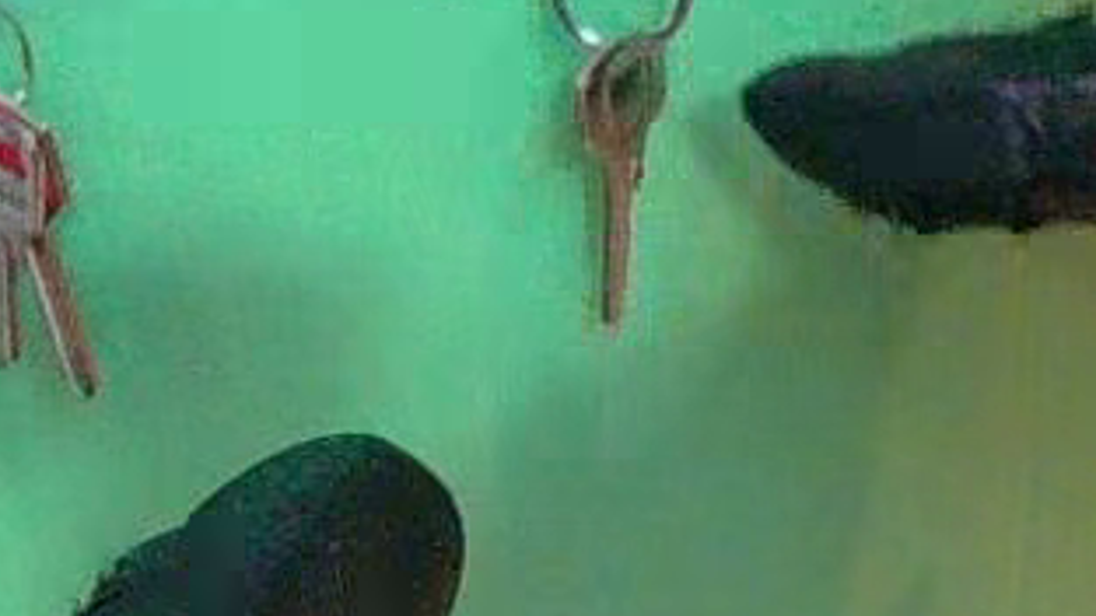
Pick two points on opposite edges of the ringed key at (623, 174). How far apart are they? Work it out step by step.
True size ≈ 5.1 cm
Edge pixels: (623, 36), (623, 309)
Size in the image = 309 - 36 = 273 px
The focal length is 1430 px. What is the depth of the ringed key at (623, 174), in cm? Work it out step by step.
Depth = focal length · true size / size in the image = 1430 · 5.1 / 273 = 26.7 cm
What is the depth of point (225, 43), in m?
0.225
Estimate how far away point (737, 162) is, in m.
0.264
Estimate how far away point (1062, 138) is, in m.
0.211
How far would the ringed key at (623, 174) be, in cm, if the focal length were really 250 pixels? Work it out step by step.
Depth = focal length · true size / size in the image = 250 · 5.1 / 273 = 4.7 cm
